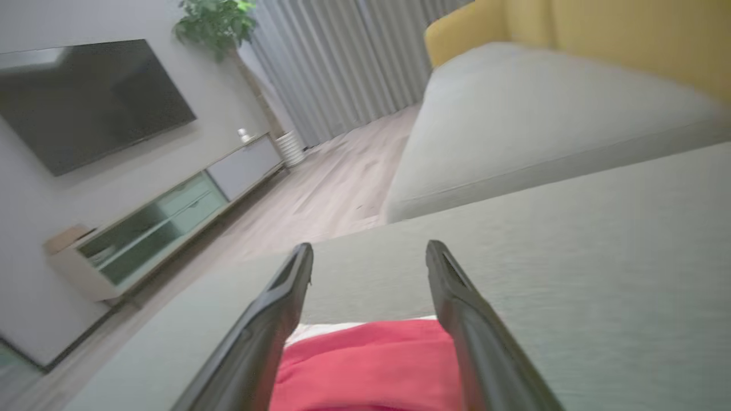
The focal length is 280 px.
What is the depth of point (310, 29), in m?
3.25
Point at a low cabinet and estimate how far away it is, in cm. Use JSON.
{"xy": [160, 228], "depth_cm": 185.8}
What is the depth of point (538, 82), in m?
0.67
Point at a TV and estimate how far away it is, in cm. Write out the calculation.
Location: (85, 97)
Edge pixels: (69, 46), (113, 153)
Span in pixels = √((113 − 69)² + (153 − 46)²) = 116 px
Physical span ≈ 75.3 cm
Distance = focal length × physical span ÷ span in pixels = 280 × 75.3 ÷ 116 = 181.8 cm
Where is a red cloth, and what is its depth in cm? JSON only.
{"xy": [371, 366], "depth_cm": 14.8}
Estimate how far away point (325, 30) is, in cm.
322.0
